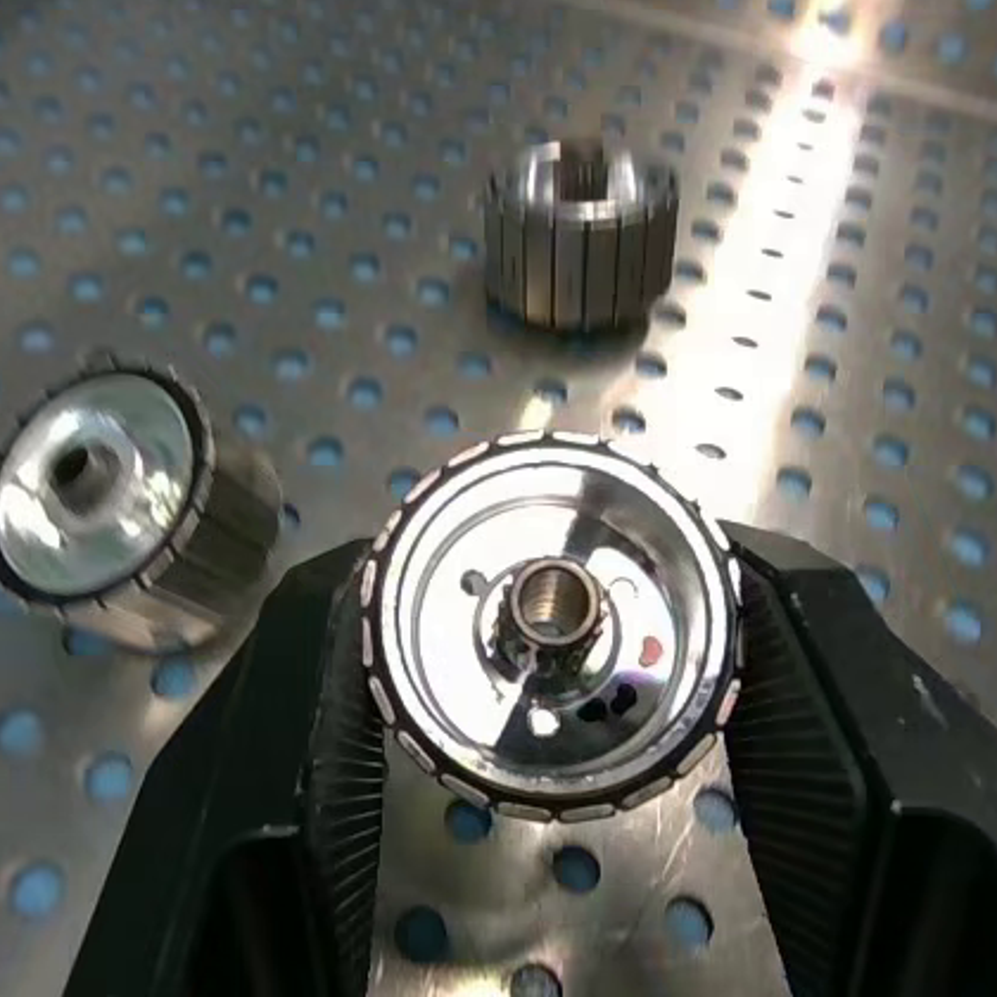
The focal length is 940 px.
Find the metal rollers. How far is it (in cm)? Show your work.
Position in the image: (547, 625)
Opposite edges: (543, 433), (555, 817)
Span in pixels = √((555 - 543)² + (817 - 433)²) = 384 px
Real span ≈ 3.8 cm
Distance from the camera = focal length · real span / span in pixels = 940 · 3.8 / 384 = 9.3 cm
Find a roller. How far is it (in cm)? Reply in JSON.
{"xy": [126, 502], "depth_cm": 12.8}
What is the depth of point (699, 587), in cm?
9.3
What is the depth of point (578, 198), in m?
0.188
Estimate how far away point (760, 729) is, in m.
0.087
